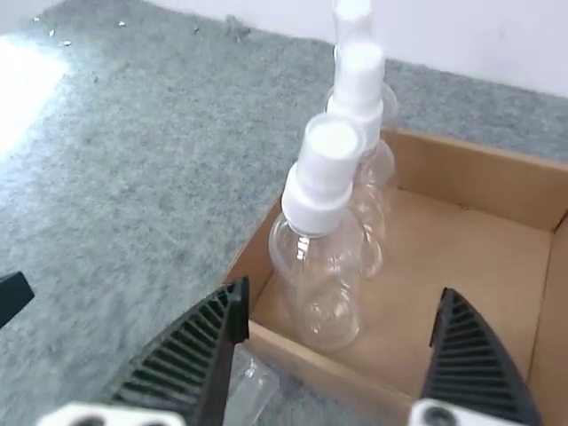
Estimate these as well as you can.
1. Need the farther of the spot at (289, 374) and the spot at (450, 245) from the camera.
The spot at (450, 245) is deeper.
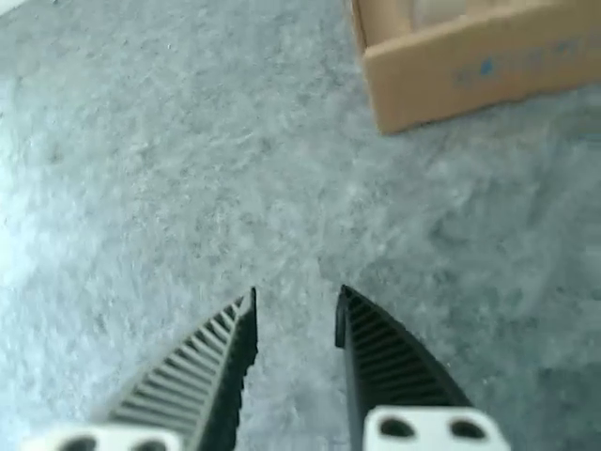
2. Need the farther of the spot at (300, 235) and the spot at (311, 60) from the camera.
The spot at (311, 60) is deeper.
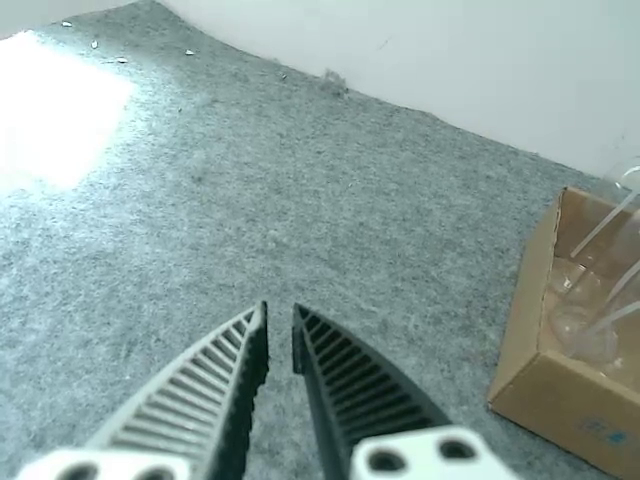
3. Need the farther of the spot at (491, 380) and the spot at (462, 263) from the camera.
The spot at (462, 263) is deeper.
